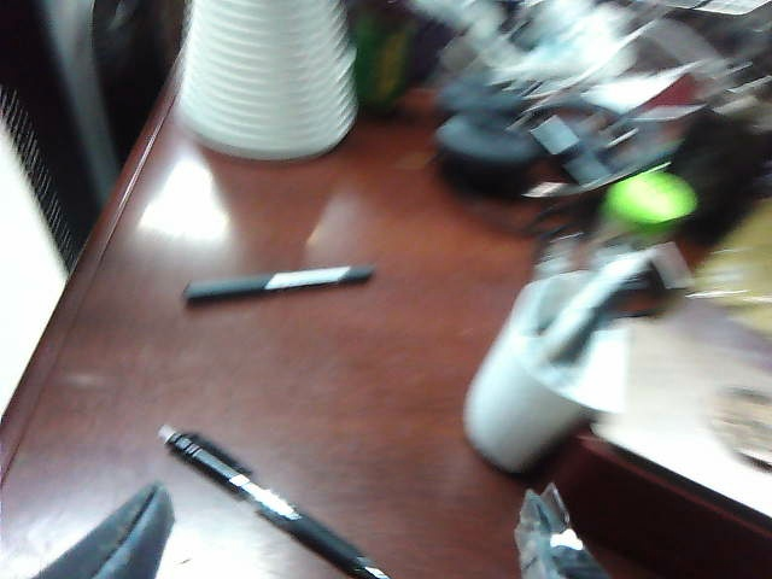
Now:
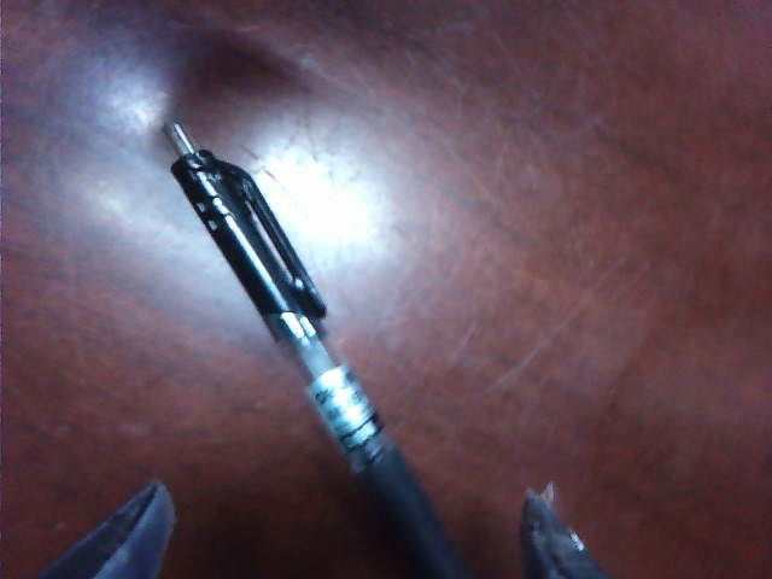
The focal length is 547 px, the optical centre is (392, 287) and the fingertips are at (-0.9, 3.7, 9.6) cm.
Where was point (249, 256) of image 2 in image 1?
[208, 464]
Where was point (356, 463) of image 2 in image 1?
[287, 524]
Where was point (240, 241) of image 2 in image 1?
[203, 461]
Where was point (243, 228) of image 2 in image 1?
[202, 455]
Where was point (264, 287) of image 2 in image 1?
[220, 471]
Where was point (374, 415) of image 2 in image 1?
[291, 503]
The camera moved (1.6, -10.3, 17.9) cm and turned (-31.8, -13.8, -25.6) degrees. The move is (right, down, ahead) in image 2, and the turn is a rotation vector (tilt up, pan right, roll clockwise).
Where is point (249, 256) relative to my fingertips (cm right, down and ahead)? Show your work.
Same point in image 1: (208, 464)
Lens distortion: small
Without the rotation = (208, 464) rotated by (31.8, 13.8, 25.6) degrees = (356, 95)
Shift in y = 95 − 256 = -161 px
Pixels from centre = 95 − 287 = -192 px
Depth = (focal length × move down − pixels from centre × move ahead) / shift = (547 × (-10.3) − (-192) × 17.9) / (-161) = (-5634.1 − (-3436.8)) / (-161) = -2197.3 / (-161) = 13.6 cm
Right of the camera = (x − centre x) × depth / focal length = (249 − 392) × 13.6 / 547 = -3.6 cm
Down from the camera = (y − centre y) × depth / focal length = (256 − 287) × 13.6 / 547 = -0.8 cm
From the fingertips = (right, down, depth) − fingertips = (-3.6, -0.8, 13.6) − (-0.9, 3.7, 9.6) = (-2.7, -4.5, 4.0) cm
Would the fingertips close on that exact spot? no
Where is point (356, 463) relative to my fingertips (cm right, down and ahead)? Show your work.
Same point in image 1: (287, 524)
Lens distortion: small
Without the rotation = (287, 524) rotated by (31.8, 13.8, 25.6) degrees = (402, 179)
Shift in y = 179 − 463 = -284 px
Pixels from centre = 179 − 287 = -108 px
Depth = (focal length × move down − pixels from centre × move ahead) / shift = (547 × (-10.3) − (-108) × 17.9) / (-284) = (-5634.1 − (-1933.2)) / (-284) = -3700.9 / (-284) = 13.0 cm
Right of the camera = (x − centre x) × depth / focal length = (356 − 392) × 13.0 / 547 = -0.9 cm
Down from the camera = (y − centre y) × depth / focal length = (463 − 287) × 13.0 / 547 = 4.2 cm
From the fingertips = (right, down, depth) − fingertips = (-0.9, 4.2, 13.0) − (-0.9, 3.7, 9.6) = (0.0, 0.5, 3.4) cm
Would the fingertips close on that exact spot? no
